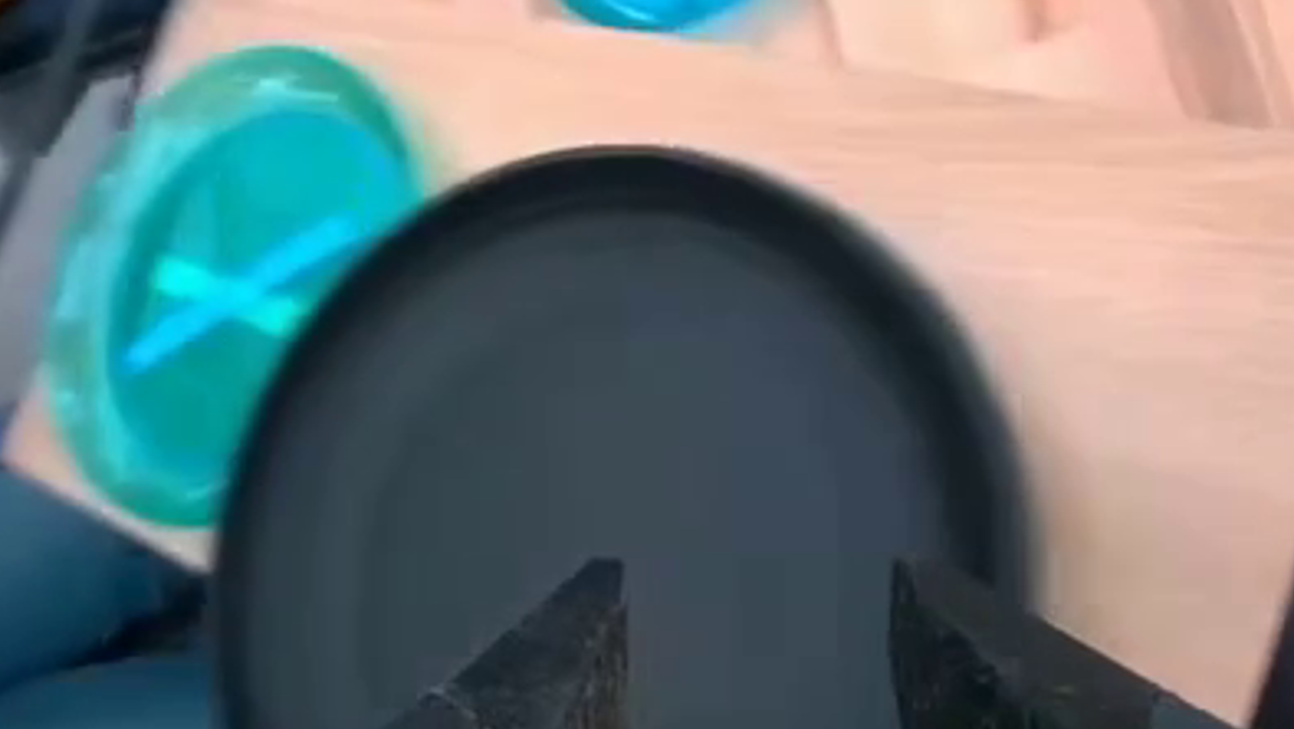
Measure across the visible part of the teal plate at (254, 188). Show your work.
True span ≈ 15.2 cm
Edges: (79, 465), (338, 62)
Span in pixels = sqrt((338 - 79)^2 + (465 - 62)^2) = 479 px
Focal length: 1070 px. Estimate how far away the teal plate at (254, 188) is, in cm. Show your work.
Depth = focal length * true span / span in pixels = 1070 * 15.2 / 479 = 34.0 cm
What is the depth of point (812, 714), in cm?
23.2
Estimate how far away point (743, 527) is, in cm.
24.7
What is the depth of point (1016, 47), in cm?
40.9
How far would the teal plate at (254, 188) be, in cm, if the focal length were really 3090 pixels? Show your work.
Depth = focal length * true span / span in pixels = 3090 * 15.2 / 479 = 98.1 cm
